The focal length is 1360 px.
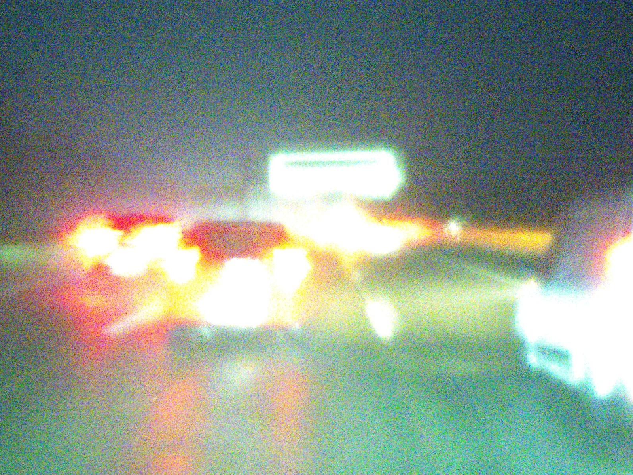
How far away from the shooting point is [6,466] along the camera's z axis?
330 inches

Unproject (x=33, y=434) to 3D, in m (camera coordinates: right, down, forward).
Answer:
(-1.98, 1.37, 9.49)

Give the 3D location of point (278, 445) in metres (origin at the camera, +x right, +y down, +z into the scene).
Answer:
(-0.26, 1.41, 9.28)

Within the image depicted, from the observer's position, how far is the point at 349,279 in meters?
14.2

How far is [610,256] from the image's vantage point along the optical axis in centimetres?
962

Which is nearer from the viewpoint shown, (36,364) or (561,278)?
(561,278)

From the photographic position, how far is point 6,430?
9.73 metres

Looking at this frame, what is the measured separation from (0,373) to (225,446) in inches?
185

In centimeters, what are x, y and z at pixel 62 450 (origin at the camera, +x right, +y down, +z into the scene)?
(-186, 155, 994)

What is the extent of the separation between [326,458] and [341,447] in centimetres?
53

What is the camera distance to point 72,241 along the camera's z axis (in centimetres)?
2717

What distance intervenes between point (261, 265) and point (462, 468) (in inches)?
242

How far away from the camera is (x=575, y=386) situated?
1072 cm

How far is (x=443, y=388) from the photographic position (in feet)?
40.1

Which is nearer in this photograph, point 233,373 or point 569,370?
point 569,370

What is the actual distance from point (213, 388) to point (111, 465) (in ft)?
17.8

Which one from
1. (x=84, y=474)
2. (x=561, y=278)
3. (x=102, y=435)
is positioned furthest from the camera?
(x=561, y=278)

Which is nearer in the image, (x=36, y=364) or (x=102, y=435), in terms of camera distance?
(x=102, y=435)

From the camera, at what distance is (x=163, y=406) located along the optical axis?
11.3m

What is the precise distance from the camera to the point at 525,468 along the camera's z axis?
8.52 metres

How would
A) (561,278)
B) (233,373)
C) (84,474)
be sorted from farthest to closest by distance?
1. (233,373)
2. (561,278)
3. (84,474)

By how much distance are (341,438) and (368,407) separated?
4.70 ft

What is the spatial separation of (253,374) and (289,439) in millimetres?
4610
